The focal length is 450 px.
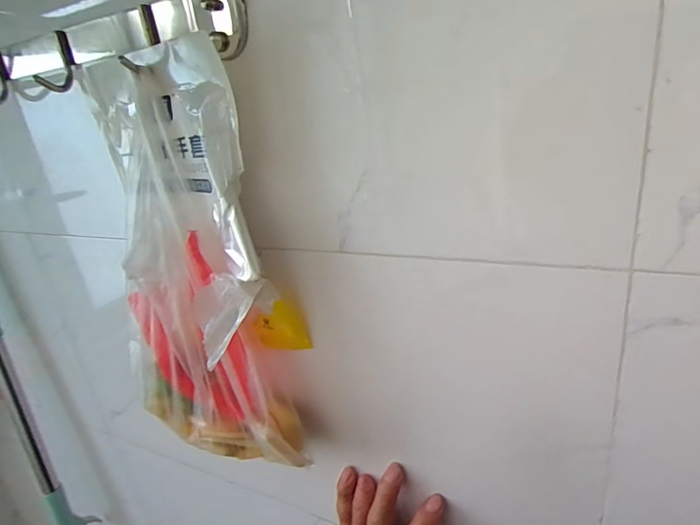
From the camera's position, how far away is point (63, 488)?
70.8 centimetres

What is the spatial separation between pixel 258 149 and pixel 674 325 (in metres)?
0.272

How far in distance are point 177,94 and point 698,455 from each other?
0.412 meters

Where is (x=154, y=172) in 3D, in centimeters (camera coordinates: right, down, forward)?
(-14.9, -6.9, 34.1)

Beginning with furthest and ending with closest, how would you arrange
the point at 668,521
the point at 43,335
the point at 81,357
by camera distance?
the point at 81,357
the point at 43,335
the point at 668,521

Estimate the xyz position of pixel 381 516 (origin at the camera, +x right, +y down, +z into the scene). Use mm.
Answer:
(26, 211, 371)

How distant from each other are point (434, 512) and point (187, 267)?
28.0cm

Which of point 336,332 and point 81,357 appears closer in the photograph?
point 336,332

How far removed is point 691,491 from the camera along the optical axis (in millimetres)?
280

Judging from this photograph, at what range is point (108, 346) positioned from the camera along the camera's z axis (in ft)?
2.993

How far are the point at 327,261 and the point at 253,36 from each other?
16.8 cm

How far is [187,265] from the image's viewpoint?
1.137ft

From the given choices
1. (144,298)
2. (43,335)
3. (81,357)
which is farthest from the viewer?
(81,357)

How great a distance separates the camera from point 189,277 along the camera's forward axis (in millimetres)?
346

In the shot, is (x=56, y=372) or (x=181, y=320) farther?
(x=56, y=372)

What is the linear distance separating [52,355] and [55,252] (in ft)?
1.145

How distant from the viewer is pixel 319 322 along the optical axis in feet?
1.243

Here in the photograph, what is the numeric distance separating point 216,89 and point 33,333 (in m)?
0.676

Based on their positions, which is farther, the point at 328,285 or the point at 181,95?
the point at 328,285

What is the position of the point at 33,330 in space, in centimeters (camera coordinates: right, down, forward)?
(-52.2, 11.2, 73.7)

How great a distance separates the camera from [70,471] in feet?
2.318

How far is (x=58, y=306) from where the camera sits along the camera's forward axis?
27.57 inches

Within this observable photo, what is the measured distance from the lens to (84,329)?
0.814 m
